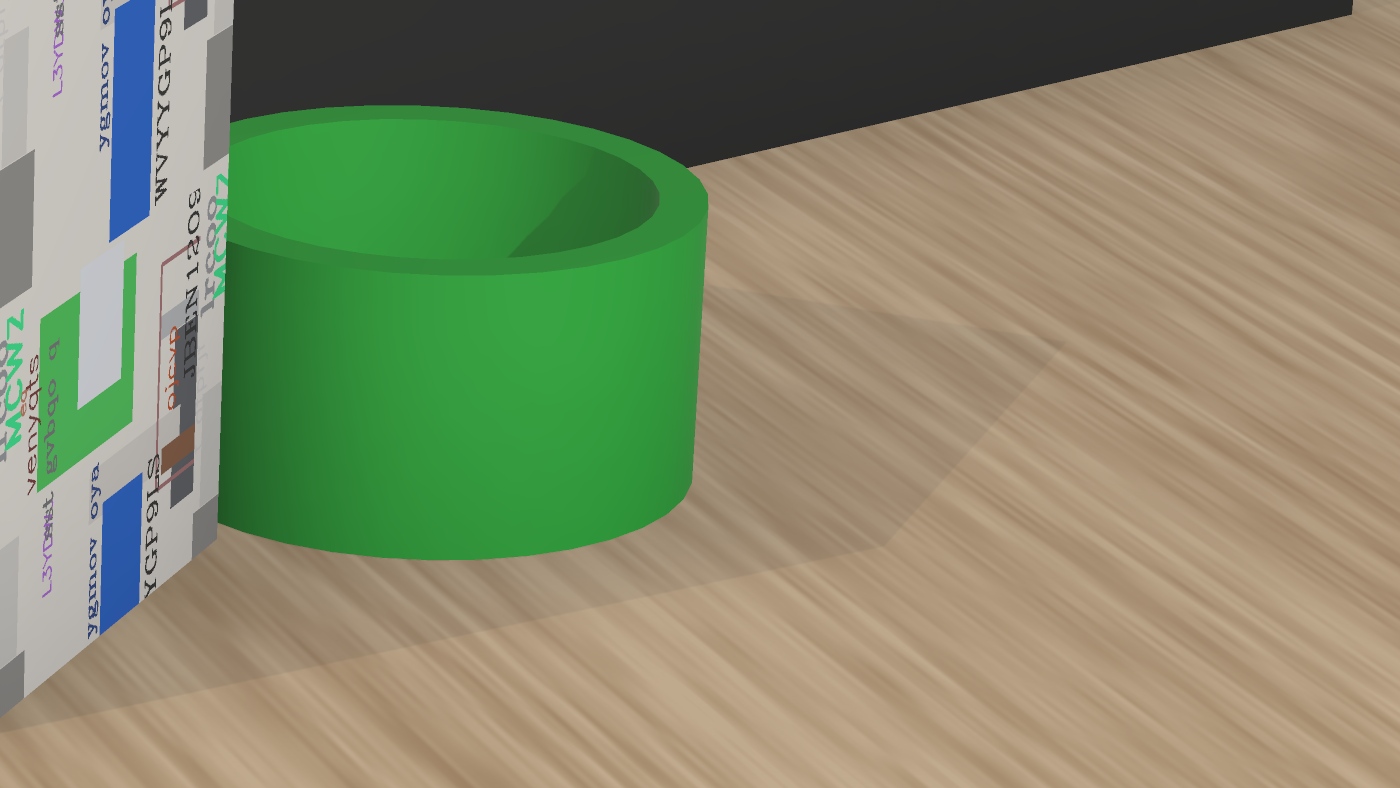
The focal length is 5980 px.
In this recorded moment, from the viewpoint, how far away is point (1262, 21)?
1.275 metres

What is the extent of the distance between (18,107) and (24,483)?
0.059m

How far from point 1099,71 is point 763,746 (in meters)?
0.378

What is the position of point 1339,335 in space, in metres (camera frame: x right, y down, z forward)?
(0.116, -0.011, 1.088)

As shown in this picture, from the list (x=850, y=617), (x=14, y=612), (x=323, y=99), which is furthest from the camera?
(x=323, y=99)

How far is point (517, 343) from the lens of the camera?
946mm

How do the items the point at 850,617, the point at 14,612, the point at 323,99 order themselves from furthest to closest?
the point at 323,99
the point at 850,617
the point at 14,612

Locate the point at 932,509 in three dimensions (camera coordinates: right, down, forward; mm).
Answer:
(39, 19, 990)

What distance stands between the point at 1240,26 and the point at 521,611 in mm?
380

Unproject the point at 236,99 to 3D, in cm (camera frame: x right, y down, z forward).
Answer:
(-8.3, -5.3, 107.5)

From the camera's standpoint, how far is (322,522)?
37.61 inches

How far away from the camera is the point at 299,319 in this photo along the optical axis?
94.6 cm

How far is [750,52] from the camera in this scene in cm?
116.6

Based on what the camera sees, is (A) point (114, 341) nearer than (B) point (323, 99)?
Yes

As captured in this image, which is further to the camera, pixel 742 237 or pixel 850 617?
pixel 742 237

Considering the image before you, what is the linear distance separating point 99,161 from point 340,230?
13.9cm

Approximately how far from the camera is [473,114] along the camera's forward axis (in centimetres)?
102.3

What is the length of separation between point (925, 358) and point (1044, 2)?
17.9cm

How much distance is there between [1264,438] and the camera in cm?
103.3

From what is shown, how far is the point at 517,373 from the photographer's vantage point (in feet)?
3.110

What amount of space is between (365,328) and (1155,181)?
0.271 meters

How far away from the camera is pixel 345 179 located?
3.342 feet
